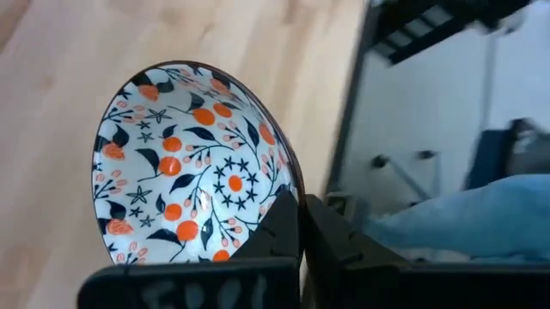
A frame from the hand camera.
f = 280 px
How far back is pixel [320, 134] relative to pixel [223, 240], as seen by the camera in centimetres?
=> 20.6 cm
If I'm looking through this camera, how far away is pixel [155, 160] in centimetres?
=> 17.0 cm
For pixel [82, 68] and pixel [265, 196], how much farther from the camera is the first in centimetres?
=> 9.7 cm
Q: distance between pixel [103, 185] and pixel [82, 68] in centimetres?
=> 15.3 cm
Camera-to-pixel [147, 162] range in centimetres?
=> 16.9 cm
